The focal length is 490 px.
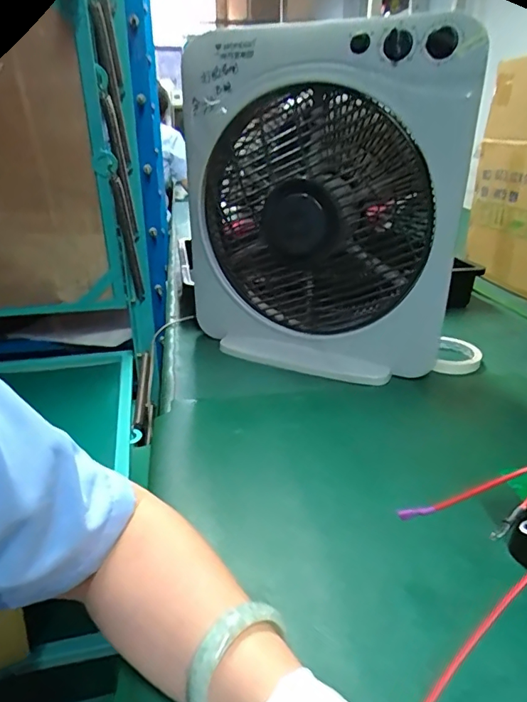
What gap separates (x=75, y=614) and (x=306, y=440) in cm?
34.2

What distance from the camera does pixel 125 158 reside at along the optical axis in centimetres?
80.7

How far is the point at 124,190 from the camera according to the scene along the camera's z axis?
0.82 metres

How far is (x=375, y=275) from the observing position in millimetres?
634

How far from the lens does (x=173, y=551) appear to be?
32.6 cm

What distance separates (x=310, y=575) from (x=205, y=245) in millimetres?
471

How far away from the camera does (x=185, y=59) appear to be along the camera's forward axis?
70.9 centimetres

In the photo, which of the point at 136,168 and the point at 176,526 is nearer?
the point at 176,526

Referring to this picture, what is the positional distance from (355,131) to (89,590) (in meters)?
0.59

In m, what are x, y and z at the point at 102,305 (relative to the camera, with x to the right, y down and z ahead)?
(-0.307, -0.087, 0.930)

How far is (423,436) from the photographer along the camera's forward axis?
22.46 inches

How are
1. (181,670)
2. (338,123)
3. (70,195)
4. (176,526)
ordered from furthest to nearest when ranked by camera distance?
(70,195) > (338,123) > (176,526) > (181,670)

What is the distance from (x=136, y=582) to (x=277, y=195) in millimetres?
511

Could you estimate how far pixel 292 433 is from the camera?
1.841 feet

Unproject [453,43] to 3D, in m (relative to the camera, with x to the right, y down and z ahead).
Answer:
(0.179, -0.290, 0.457)

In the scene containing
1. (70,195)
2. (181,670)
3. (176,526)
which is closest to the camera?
(181,670)

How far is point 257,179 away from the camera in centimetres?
66.6

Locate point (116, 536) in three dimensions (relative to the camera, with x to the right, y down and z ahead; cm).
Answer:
(-10.0, 12.6, 33.4)

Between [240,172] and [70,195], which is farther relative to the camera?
[70,195]

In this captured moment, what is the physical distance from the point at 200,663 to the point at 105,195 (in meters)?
0.76

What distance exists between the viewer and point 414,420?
59.8 cm

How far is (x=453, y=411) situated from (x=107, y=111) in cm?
69.4

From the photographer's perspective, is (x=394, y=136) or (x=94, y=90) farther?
(x=94, y=90)
